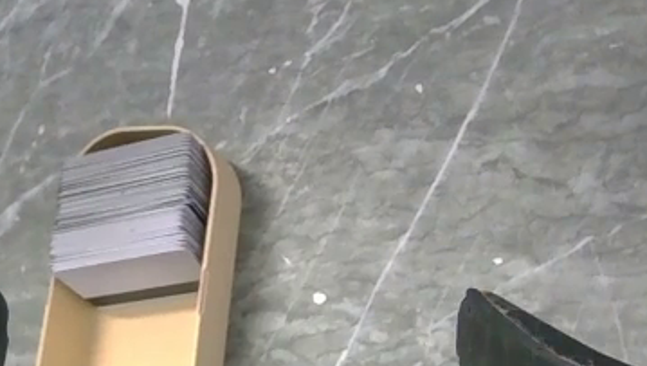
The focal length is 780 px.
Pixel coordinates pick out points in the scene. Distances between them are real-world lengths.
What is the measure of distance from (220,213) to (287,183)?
0.163ft

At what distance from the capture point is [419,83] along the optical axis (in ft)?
1.489

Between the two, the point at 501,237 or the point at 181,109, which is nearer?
the point at 501,237

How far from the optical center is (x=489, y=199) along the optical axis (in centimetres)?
42.2

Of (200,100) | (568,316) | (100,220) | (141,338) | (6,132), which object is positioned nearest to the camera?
(568,316)

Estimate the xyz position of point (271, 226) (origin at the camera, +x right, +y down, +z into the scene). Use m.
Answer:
(-0.032, 0.026, 0.457)

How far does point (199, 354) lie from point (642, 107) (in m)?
0.260

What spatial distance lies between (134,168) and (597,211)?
0.245 m

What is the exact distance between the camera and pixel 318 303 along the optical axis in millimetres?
435

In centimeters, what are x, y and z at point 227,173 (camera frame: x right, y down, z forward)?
(-5.5, -0.5, 44.3)

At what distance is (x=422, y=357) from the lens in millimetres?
409

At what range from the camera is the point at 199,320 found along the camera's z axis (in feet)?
1.331

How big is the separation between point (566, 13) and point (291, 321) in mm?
226

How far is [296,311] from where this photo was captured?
0.438 m

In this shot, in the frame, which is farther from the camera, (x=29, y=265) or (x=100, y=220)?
(x=29, y=265)

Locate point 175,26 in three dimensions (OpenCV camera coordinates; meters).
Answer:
(-0.100, -0.104, 0.520)

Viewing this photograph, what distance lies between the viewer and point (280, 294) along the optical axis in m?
0.443

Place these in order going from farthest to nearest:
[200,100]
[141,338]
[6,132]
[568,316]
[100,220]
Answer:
[6,132] > [200,100] > [141,338] > [100,220] > [568,316]

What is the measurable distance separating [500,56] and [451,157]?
0.206 ft

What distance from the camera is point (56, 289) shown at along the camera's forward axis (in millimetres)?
441

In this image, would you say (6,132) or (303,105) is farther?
(6,132)

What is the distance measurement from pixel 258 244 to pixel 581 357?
1.169 ft

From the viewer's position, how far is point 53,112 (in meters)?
0.534
